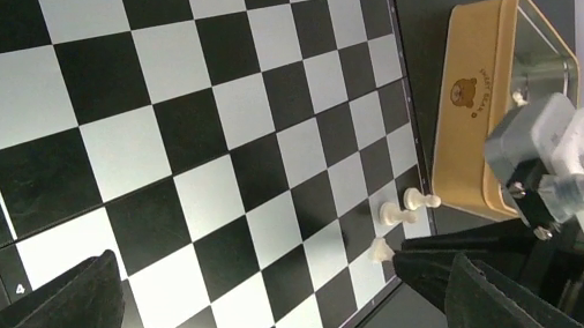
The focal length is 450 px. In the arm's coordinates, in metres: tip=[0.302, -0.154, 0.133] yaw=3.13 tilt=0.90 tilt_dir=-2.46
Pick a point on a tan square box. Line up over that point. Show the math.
Tan square box: pixel (484, 112)
Spot straight below the gripper: (93, 226)
Gap right in the image ~ 0.289 m
Gap up in the image ~ 0.064 m
Image right, in the arm's axes = (cos(yaw), sin(yaw)) = (cos(3.13), sin(3.13)) = (-1.000, 0.012)
Image up, in the arm's axes = (-sin(yaw), cos(yaw)) = (-0.012, -1.000)
Move = gap right * image right + gap up * image up = 0.289 * (-1.000, 0.012) + 0.064 * (-0.012, -1.000) = (-0.290, -0.061) m
Target = tip + move = (0.302, -0.154) + (-0.290, -0.061) = (0.012, -0.215) m
Distance to move = sqrt((-0.290)**2 + (-0.061)**2) = 0.296 m
Lined up before moving (within 0.02 m)? 0.296 >= 0.02, so no
